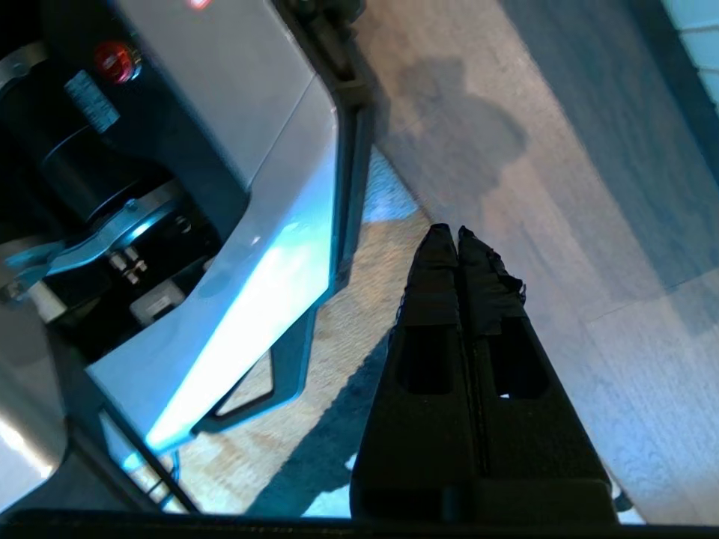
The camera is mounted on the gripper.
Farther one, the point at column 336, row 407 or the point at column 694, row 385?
the point at column 336, row 407
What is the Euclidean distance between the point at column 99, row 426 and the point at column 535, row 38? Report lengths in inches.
19.4 in
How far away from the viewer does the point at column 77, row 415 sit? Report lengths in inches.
8.8 in
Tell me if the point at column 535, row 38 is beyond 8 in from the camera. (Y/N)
Y
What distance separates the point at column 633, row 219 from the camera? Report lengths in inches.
20.0 in
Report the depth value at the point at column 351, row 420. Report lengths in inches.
29.2 in
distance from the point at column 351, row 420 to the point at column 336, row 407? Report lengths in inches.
1.2 in
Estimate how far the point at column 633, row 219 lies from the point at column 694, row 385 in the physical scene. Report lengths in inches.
9.3 in
